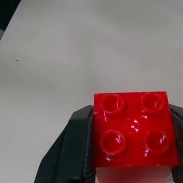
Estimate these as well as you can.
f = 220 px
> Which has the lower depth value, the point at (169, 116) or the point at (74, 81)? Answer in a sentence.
I'd say the point at (169, 116).
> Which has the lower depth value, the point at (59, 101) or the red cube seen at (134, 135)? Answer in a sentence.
I'd say the red cube seen at (134, 135).
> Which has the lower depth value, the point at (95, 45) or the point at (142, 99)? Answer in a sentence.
I'd say the point at (142, 99).
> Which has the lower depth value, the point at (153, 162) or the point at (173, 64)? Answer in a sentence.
I'd say the point at (153, 162).
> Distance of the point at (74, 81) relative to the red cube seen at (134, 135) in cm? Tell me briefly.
Close to 6.6 cm.
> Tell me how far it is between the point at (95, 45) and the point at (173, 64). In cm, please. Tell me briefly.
Around 5.4 cm, point to point.
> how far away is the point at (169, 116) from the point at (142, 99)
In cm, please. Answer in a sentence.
It's about 1.2 cm.
